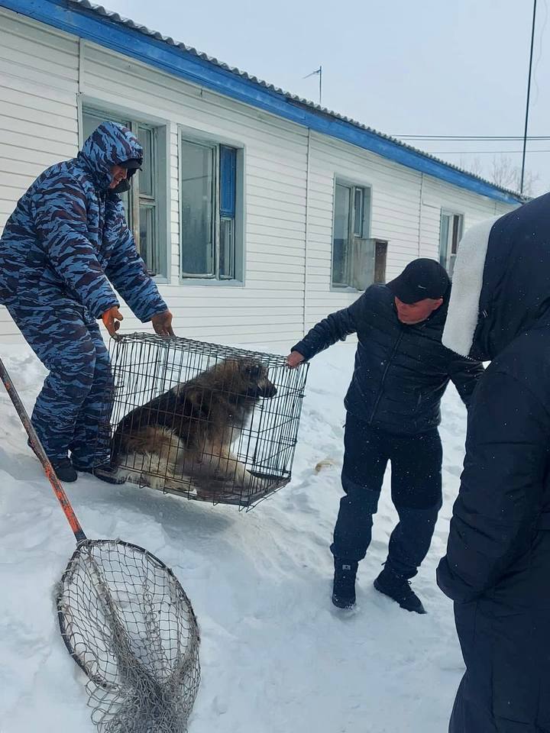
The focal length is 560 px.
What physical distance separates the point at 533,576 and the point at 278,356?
2112 mm

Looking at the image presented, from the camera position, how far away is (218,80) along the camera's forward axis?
6.86 m

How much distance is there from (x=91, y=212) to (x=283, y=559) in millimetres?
2237

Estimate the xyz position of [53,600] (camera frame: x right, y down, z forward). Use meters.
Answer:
(-0.88, 0.93, 2.23)

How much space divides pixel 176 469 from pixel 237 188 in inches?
228

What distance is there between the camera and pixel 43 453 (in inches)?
105

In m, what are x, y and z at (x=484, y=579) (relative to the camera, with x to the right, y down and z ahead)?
(0.50, 0.51, 1.33)

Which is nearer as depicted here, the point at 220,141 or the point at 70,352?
the point at 70,352

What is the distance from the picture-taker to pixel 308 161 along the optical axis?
29.7ft

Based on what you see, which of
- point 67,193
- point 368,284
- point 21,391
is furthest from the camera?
point 368,284

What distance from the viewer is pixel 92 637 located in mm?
2207

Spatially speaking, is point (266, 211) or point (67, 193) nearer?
point (67, 193)

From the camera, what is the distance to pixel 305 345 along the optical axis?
3139 mm

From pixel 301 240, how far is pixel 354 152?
2.09 metres

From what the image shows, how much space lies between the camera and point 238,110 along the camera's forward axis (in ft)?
25.1

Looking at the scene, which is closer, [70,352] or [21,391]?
[70,352]

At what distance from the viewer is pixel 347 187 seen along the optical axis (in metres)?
10.4

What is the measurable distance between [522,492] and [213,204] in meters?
7.19

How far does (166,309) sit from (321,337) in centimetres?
108

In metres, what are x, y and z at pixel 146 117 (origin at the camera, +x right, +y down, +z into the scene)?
(-1.51, -2.92, 6.58)

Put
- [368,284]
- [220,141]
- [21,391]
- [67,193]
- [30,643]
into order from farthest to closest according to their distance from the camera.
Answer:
1. [368,284]
2. [220,141]
3. [21,391]
4. [67,193]
5. [30,643]

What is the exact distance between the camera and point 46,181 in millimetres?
2980

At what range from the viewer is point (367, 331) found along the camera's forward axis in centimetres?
299
